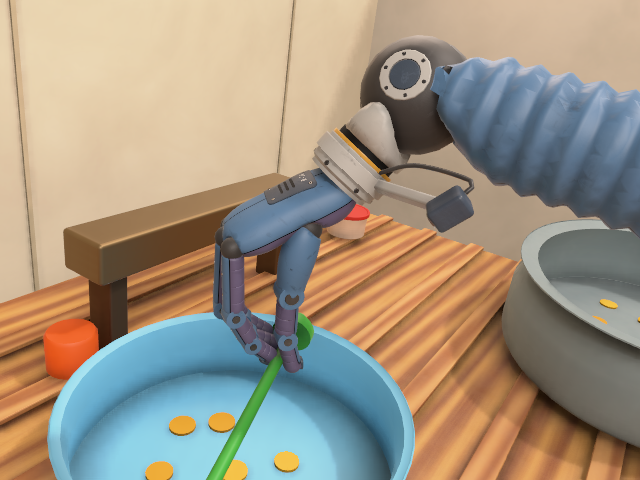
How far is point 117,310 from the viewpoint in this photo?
2.530 ft

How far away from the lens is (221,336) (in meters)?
0.748

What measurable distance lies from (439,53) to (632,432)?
24.60 inches

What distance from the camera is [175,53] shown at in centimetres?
140.5

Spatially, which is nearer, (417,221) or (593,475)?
(593,475)

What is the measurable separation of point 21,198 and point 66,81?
0.882 ft

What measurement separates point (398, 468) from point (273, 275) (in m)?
0.603

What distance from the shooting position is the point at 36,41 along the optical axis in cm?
110.5

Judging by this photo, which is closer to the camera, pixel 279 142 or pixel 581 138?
pixel 581 138

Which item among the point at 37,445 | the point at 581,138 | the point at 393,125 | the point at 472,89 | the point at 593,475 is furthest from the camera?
the point at 593,475

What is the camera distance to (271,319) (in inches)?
29.64

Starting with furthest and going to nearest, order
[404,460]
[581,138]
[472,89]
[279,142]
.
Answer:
[279,142], [404,460], [472,89], [581,138]

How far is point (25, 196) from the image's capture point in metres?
1.187

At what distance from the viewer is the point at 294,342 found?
1.454 ft

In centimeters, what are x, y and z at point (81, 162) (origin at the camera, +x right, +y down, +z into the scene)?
(-55.2, -17.9, 127.6)

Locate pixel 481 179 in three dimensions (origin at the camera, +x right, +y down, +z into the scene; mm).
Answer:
(761, -285, 2597)

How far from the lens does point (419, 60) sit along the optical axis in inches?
14.80

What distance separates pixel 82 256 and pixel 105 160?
67.9 cm

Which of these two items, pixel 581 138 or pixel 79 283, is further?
pixel 79 283

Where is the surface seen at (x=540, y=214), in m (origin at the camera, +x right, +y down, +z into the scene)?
(0.996, -0.115, 2.491)

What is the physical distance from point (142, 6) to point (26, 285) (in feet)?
2.284

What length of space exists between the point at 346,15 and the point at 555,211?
4.126ft

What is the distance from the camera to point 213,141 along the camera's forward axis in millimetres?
1623
